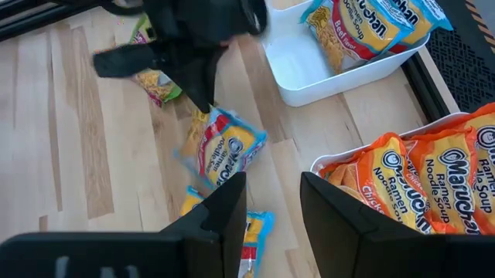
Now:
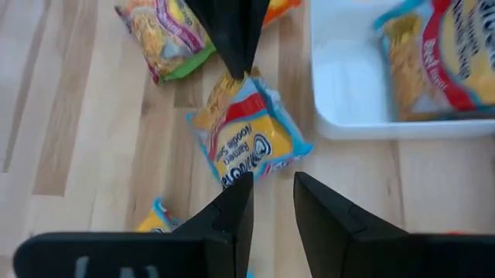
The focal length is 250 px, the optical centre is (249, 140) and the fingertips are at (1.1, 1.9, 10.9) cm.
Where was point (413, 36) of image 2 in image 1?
[327, 21]
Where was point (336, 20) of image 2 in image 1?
[274, 25]
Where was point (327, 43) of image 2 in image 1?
[274, 42]
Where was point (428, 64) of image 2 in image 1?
[341, 36]
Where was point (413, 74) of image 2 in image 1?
[335, 45]
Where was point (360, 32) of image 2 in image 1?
[292, 28]
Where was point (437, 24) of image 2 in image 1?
[337, 10]
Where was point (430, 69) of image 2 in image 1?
[343, 39]
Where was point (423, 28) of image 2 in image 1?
[331, 15]
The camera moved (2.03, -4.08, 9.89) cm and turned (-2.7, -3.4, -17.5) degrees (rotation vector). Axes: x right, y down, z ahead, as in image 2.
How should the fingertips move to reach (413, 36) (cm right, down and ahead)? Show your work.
Same point in image 1: (327, 21)
Lens distortion: small
With the camera's turn undone = (327, 21) rotated by (2.7, 3.4, 17.5) degrees = (381, 36)
Parallax in x = 381 - 413 = -32 px
Pixels from centre = 381 - 249 = 132 px
Depth = (focal length * move right - pixels from centre * move ahead) / parallax = (250 * 2.03 - 132 * 9.89) / (-32) = (507.5 - 1305.48) / (-32) = -797.98 / (-32) = 24.9 cm
Right of the camera: about 16.6 cm
Down from the camera: about -10.5 cm
Offset = (right, down, depth) - fingertips = (16.6, -10.5, 24.9) - (1.1, 1.9, 10.9) = (15.5, -12.4, 14.0) cm
Would the fingertips close on that exact spot? no
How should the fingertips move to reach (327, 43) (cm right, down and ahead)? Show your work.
Same point in image 1: (274, 42)
Lens distortion: small
With the camera's turn undone = (274, 42) rotated by (2.7, 3.4, 17.5) degrees = (321, 42)
Parallax in x = 321 - 327 = -6 px, too small to triangulate
Depth by eye: about 29.9 cm
Right of the camera = (x - centre x) * depth / focal length = (327 - 249) * 29.9 / 250 = 9.3 cm
Down from the camera = (y - centre y) * depth / focal length = (43 - 140) * 29.9 / 250 = -11.6 cm
Offset = (right, down, depth) - fingertips = (9.3, -11.6, 29.9) - (1.1, 1.9, 10.9) = (8.2, -13.5, 19.0) cm
Would the fingertips close on that exact spot? no
